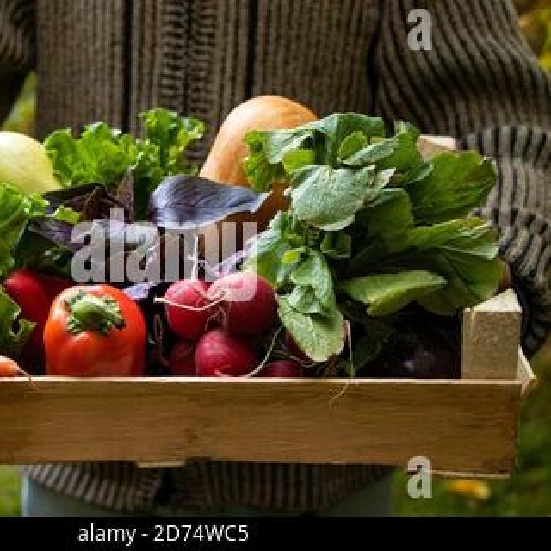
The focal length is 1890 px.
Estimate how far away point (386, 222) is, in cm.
106.2
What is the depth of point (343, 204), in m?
1.050
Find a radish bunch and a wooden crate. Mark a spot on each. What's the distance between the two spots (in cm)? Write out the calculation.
Radish bunch: pixel (221, 324), depth: about 108.0 cm
Wooden crate: pixel (164, 410), depth: about 105.9 cm
Gap in the image plane: about 5.8 cm
Depth gap = 108.0 - 105.9 = 2.1 cm
Straight-line distance = sqrt(gap in the image plane^2 + depth gap^2) = sqrt(5.8^2 + 2.1^2) = 6.2 cm
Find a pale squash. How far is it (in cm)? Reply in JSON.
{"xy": [243, 124], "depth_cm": 118.8}
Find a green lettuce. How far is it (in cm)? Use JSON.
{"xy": [126, 154], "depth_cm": 119.8}
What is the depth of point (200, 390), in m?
1.052
